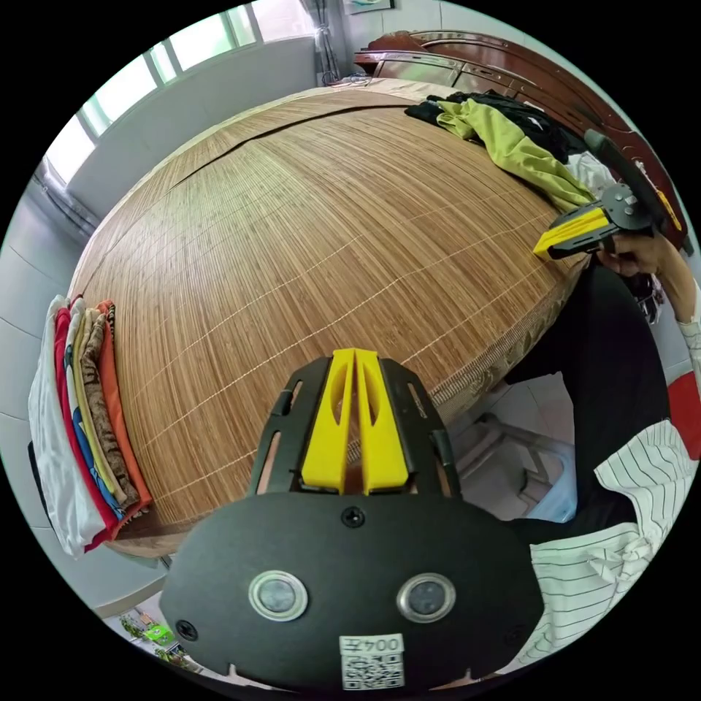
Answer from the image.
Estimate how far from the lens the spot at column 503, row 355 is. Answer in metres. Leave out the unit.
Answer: 0.183
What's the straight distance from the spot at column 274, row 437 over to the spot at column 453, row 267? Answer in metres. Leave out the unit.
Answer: 0.224
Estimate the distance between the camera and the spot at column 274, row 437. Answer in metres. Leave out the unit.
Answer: 0.073
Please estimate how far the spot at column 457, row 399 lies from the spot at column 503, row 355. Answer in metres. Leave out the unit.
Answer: 0.070
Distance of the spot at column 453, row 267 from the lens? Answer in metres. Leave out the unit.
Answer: 0.195
